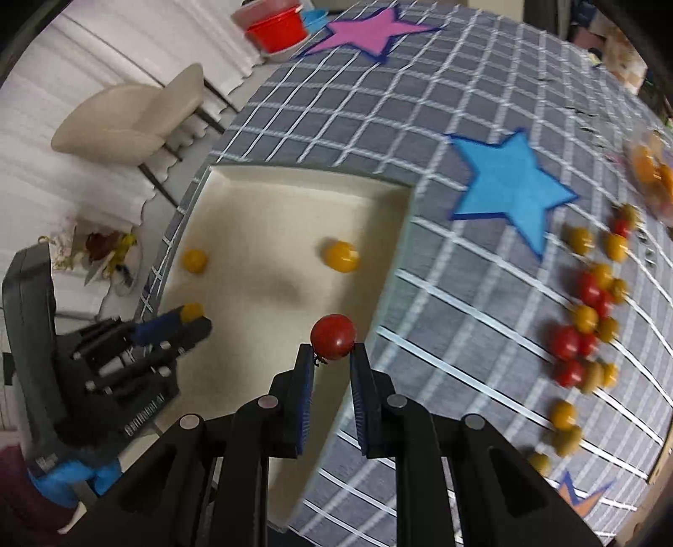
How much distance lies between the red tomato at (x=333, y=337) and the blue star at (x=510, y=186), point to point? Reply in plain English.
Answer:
It comes to 7.1 inches.
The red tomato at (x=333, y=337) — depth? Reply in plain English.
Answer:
Estimated at 4.4 inches.
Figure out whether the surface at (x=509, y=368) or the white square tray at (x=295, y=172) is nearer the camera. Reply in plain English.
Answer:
The surface at (x=509, y=368), by the look of it.
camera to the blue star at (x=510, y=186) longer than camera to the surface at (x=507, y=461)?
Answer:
Yes
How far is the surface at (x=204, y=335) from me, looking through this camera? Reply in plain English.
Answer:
Looks like 7.2 inches.
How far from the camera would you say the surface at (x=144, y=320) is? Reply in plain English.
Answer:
Depth: 10.6 inches.
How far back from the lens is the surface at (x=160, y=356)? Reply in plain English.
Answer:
That's 5.2 inches.
